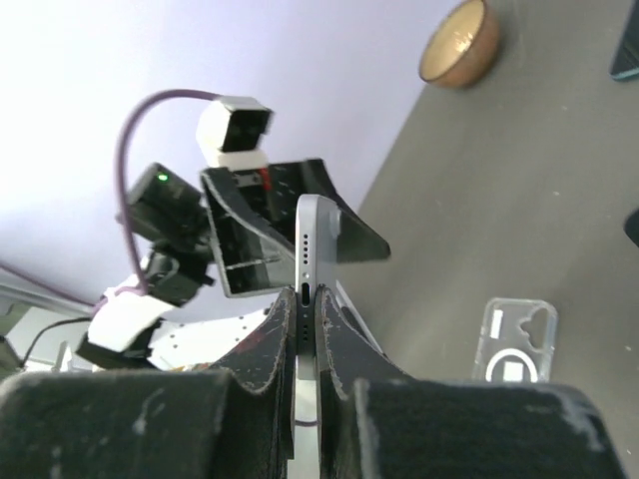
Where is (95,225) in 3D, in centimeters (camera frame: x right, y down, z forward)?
(-42.6, -3.4, 73.8)

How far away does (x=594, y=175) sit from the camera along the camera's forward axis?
0.370 metres

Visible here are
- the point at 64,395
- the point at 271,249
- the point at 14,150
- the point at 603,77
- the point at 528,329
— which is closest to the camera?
the point at 64,395

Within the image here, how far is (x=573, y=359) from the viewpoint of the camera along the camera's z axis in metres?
0.328

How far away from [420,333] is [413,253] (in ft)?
0.417

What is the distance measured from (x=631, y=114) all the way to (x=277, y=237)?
1.152ft

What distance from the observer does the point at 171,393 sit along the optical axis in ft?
0.107

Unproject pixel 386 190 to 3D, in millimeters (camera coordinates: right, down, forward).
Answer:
(125, -98, 726)

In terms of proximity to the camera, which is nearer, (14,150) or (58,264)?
(14,150)

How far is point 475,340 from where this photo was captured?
424 mm

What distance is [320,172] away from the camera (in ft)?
1.188

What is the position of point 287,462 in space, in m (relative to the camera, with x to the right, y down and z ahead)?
(-0.005, 0.037, 0.065)

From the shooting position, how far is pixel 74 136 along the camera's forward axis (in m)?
0.675

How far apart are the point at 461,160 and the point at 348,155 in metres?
0.288

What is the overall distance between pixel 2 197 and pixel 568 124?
0.874 meters

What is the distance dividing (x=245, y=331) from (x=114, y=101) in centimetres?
46.1

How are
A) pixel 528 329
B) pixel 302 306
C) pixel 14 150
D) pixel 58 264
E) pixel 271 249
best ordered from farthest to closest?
pixel 58 264, pixel 14 150, pixel 528 329, pixel 271 249, pixel 302 306

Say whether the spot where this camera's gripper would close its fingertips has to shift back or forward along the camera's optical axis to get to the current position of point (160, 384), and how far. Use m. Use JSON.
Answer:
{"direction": "back", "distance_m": 0.116}

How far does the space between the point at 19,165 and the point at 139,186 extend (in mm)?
499

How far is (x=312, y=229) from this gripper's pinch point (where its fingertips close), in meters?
0.027

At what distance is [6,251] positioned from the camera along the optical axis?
723 mm

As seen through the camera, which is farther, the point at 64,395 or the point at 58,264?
the point at 58,264

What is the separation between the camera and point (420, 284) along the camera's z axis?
54.2 centimetres

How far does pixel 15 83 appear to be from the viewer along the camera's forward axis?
0.627 m

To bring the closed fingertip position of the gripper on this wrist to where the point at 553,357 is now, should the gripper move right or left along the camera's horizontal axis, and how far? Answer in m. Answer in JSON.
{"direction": "right", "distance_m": 0.211}

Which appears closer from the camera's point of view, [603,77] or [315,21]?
[603,77]

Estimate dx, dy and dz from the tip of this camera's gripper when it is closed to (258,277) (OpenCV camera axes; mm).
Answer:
(-42, 6, 144)
